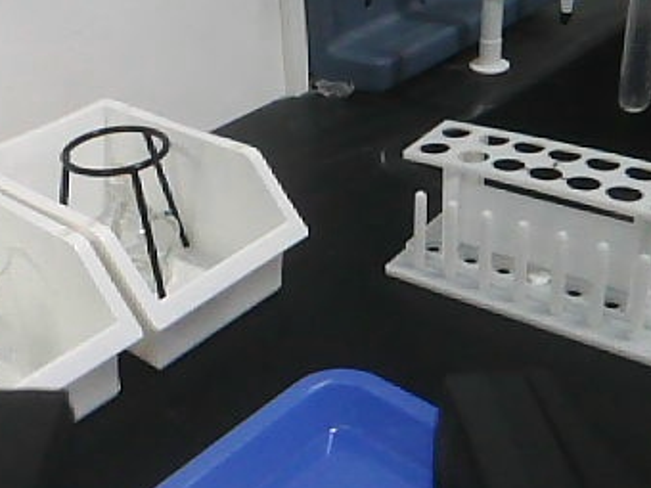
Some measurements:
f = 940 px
### How far away from the viewer does pixel 437,33 sit?
I'd say 1.099 metres.

### Would you say pixel 357,397 is behind pixel 502,265, depth-wise, from the camera's view? Yes or no?
No

### Pixel 588,127 closer than 0.52 metres to the lens? Yes or no?
No

### Please tell me the depth of pixel 584,354 as seen from the camera.
I'd estimate 0.672 metres.

### Let me check the distance from pixel 584,354 to pixel 502,265.
It comes to 0.092 metres.

